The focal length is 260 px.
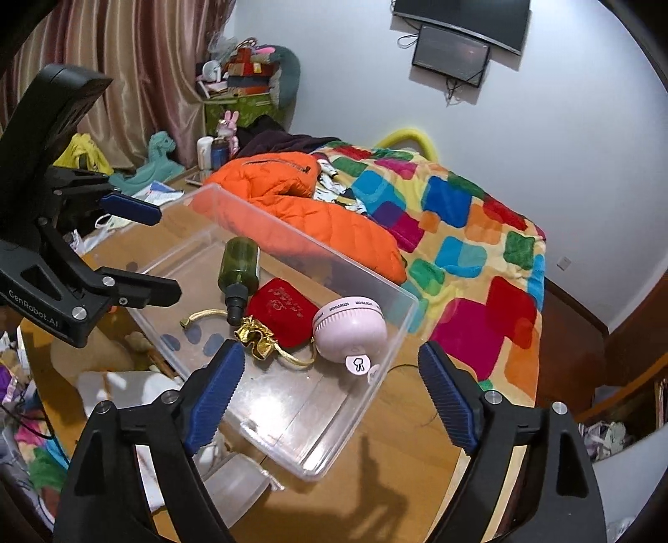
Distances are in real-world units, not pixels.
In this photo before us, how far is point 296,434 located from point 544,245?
2.424 ft

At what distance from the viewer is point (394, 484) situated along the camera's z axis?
15.9 centimetres

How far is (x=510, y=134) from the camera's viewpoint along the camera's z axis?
3.316 feet

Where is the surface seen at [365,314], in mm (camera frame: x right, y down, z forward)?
(28, 28, 196)

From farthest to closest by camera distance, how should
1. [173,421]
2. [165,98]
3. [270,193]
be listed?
[165,98], [270,193], [173,421]

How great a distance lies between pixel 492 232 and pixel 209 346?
672mm

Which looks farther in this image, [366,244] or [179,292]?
[366,244]

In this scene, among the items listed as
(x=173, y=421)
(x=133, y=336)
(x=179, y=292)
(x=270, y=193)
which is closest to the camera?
(x=173, y=421)

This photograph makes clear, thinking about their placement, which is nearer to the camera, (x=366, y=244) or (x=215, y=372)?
(x=215, y=372)

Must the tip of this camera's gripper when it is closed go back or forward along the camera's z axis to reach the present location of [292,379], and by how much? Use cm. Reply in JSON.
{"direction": "forward", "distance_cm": 8.1}

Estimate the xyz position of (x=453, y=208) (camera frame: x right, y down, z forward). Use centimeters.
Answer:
(34.3, -19.0, 63.8)

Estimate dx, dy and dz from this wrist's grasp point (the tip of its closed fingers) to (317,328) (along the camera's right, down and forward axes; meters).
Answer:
(-0.010, 0.004, 0.075)

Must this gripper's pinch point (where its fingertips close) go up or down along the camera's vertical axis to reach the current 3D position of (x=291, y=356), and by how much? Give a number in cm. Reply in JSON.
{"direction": "down", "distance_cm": 2.8}

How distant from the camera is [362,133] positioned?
1503 mm

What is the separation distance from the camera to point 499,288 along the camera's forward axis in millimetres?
484

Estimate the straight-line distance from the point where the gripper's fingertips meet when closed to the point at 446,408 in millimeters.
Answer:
67

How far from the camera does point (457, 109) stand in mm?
1102

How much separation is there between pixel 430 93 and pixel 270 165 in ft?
4.239

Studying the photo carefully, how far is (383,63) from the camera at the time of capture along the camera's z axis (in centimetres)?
111.5

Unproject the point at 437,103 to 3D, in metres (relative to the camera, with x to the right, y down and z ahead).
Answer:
(0.624, -0.996, 1.141)

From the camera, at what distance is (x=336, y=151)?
0.828 meters

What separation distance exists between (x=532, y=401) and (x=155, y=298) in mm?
578

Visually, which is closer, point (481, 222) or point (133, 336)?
point (133, 336)

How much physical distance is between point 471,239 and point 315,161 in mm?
436

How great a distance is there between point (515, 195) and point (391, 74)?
3.426 ft

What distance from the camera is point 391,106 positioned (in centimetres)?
129.0

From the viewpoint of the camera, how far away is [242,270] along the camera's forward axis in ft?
0.755
